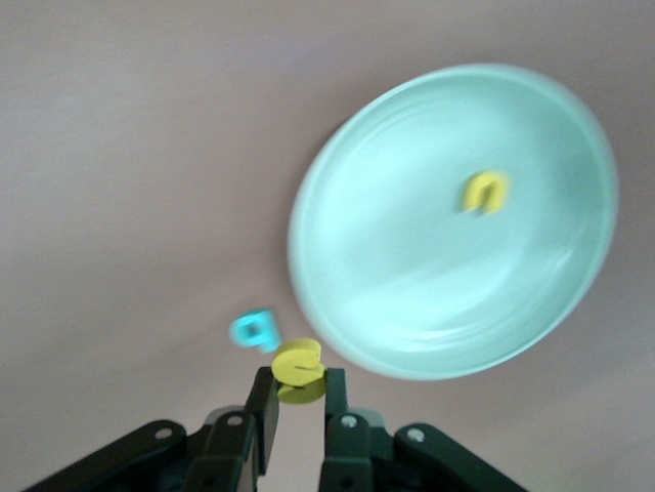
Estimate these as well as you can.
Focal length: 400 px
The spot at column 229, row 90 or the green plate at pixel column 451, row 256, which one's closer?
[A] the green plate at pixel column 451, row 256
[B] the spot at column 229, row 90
[B]

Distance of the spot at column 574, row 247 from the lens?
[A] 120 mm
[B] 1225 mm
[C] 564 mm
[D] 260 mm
[D]

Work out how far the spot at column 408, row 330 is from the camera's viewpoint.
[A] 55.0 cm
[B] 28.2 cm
[B]

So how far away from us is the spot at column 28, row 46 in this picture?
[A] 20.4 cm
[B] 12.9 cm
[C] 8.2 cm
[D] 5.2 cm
[A]

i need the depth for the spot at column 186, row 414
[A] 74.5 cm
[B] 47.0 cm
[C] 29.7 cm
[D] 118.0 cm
[C]

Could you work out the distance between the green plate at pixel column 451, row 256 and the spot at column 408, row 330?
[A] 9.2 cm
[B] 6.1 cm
[B]

